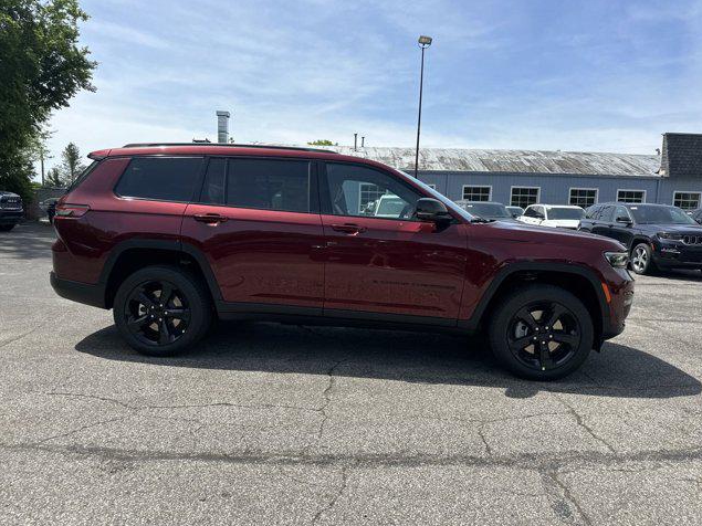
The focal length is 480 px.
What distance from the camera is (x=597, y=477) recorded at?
2526mm

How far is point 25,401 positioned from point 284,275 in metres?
2.01

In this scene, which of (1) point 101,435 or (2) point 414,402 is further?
(2) point 414,402

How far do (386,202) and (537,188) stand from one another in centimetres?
2687

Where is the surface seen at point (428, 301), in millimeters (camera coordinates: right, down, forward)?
(640, 315, 3931)

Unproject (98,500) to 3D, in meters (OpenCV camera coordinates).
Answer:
(-1.17, 1.10, 2.21)

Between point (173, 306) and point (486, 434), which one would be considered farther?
point (173, 306)

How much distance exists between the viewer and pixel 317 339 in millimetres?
4934

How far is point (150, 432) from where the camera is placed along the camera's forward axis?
113 inches

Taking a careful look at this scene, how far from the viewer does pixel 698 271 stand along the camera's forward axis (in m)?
12.1

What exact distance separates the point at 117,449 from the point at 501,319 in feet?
9.47

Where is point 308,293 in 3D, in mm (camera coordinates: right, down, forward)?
(-357, 257, 4032)

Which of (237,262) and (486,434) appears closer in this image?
(486,434)

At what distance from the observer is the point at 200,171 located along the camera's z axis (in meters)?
4.24

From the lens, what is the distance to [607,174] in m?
28.3

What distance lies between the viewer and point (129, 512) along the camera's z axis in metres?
2.14

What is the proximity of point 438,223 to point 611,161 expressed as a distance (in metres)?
32.3

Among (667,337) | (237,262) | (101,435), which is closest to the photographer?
(101,435)

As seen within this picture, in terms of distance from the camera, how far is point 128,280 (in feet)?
13.8

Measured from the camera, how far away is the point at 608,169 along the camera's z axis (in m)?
29.2

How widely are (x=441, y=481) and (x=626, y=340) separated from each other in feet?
12.4

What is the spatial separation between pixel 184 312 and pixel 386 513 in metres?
2.71

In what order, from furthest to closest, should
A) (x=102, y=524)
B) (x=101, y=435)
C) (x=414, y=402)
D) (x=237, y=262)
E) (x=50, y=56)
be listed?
(x=50, y=56) > (x=237, y=262) > (x=414, y=402) > (x=101, y=435) > (x=102, y=524)
